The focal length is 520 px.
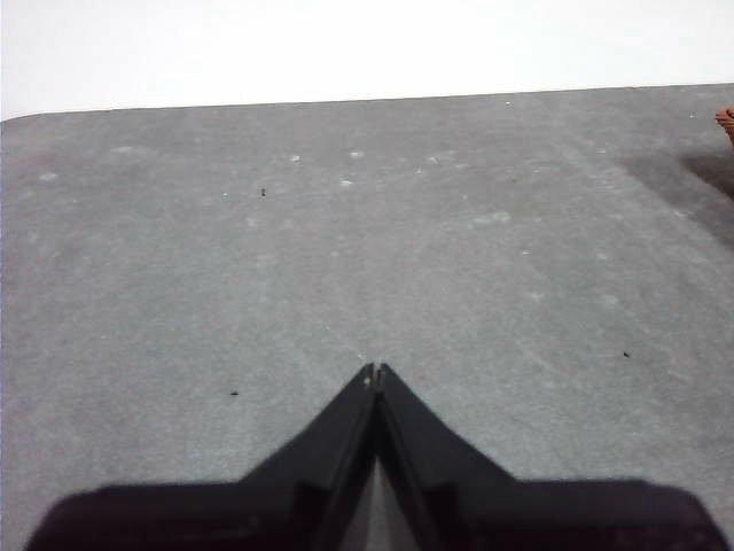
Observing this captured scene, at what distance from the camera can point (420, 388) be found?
27.4 cm

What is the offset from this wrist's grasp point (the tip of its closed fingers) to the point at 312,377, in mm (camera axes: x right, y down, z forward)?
(-34, 28, 149)

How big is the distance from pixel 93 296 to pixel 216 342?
10.1 cm

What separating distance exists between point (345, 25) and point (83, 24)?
303 millimetres

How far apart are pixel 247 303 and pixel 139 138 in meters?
0.346

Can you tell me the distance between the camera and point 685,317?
1.057 ft

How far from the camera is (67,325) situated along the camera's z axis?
0.318 m

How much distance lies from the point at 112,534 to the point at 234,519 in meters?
0.012

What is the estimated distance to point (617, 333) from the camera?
0.310m

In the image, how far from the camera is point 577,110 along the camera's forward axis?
649 mm

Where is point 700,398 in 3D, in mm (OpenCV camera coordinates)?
(167, 63, 269)

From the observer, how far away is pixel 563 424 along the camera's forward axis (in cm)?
25.6

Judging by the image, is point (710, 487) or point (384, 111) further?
point (384, 111)

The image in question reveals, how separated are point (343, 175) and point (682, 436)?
349 mm

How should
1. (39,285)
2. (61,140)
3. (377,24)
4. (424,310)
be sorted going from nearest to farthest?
(424,310) → (39,285) → (61,140) → (377,24)

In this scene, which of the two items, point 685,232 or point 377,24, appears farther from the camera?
point 377,24

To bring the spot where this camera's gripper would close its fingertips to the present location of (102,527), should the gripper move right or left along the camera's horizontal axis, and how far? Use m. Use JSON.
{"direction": "left", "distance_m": 0.027}

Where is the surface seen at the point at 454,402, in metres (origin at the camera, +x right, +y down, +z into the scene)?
(0.040, 0.065, 0.267)

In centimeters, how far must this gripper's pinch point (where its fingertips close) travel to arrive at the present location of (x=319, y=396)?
14.5

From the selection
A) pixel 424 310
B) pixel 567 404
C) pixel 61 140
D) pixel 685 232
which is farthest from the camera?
pixel 61 140

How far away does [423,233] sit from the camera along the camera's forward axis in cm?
40.7

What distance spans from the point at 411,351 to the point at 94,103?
57.3 centimetres

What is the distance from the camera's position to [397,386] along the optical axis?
4.60 inches

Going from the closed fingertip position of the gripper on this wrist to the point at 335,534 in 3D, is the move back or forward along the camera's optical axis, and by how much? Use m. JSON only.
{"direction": "back", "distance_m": 0.055}

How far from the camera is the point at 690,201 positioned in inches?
17.62

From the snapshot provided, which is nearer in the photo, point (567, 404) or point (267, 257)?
point (567, 404)

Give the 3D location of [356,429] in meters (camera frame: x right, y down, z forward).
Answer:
(-0.004, 0.028, 0.095)
